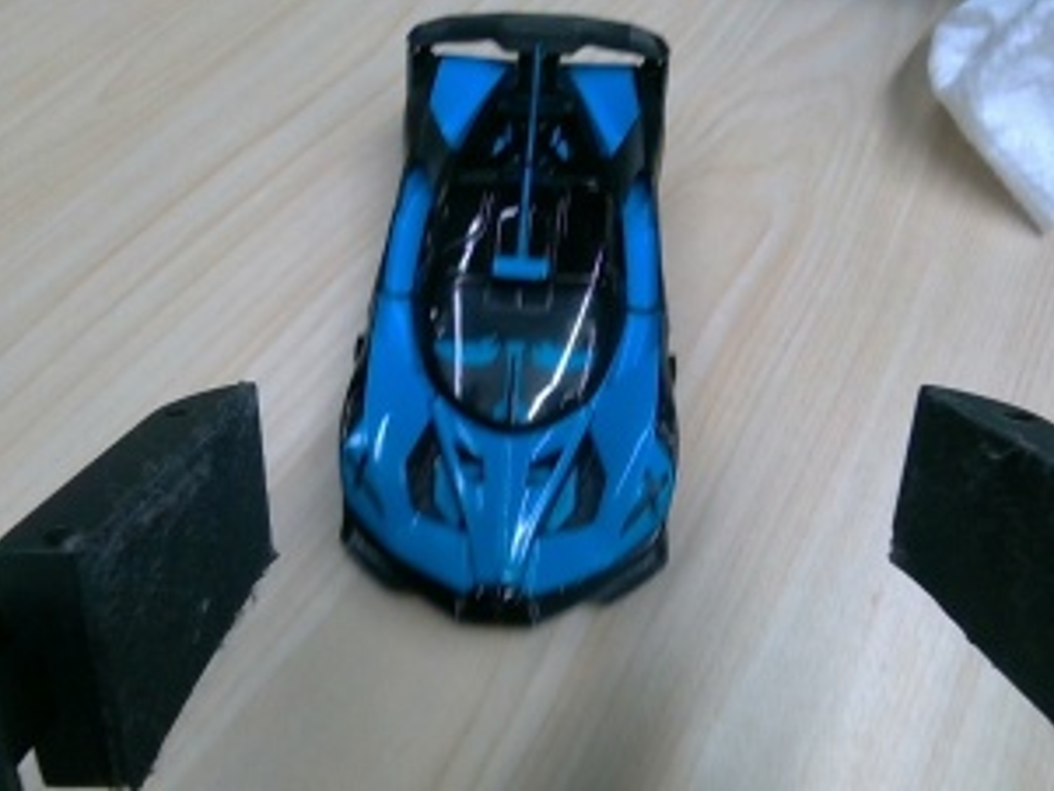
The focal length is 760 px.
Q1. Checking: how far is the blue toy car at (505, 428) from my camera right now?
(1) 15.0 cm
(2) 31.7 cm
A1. (1)

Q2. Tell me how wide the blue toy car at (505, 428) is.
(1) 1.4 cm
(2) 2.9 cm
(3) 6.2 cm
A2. (3)

